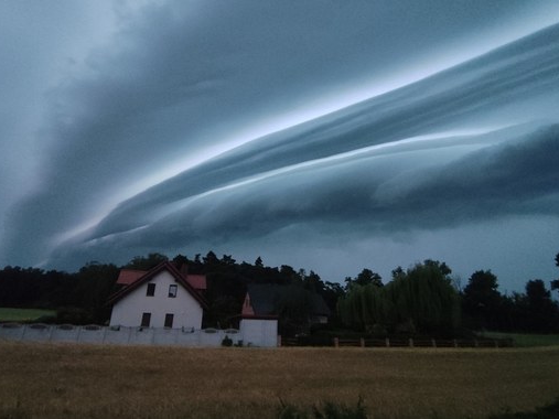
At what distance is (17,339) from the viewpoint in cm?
3501

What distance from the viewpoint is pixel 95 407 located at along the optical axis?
1428 cm

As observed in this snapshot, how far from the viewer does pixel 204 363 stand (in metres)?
26.6

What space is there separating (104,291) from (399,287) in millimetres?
46541

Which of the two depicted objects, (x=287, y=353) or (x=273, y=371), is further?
(x=287, y=353)

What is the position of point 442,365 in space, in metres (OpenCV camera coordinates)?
(11.06, 10.65, 29.89)

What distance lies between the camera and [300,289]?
61.4m

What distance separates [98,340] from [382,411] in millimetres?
28740

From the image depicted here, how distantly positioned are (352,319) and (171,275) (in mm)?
24197

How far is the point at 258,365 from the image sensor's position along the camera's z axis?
2664 cm

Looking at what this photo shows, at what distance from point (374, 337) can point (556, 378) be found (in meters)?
22.3

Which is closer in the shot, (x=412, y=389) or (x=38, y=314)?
(x=412, y=389)

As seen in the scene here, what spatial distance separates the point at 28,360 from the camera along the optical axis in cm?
2443

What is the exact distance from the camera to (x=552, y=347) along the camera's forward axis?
4373 cm

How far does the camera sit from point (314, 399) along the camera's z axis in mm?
17253

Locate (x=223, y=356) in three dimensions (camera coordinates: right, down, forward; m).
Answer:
(-3.91, 10.25, 29.70)

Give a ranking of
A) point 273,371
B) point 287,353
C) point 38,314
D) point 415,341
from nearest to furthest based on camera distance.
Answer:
1. point 273,371
2. point 287,353
3. point 415,341
4. point 38,314

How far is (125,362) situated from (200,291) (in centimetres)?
3166

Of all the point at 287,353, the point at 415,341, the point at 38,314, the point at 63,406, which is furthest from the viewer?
the point at 38,314

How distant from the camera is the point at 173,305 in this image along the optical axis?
50.3 meters

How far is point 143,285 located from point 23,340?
16443 mm

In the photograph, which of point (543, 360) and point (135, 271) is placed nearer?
point (543, 360)

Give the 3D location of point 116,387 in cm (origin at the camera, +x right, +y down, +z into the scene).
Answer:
(-710, 777, 1840)
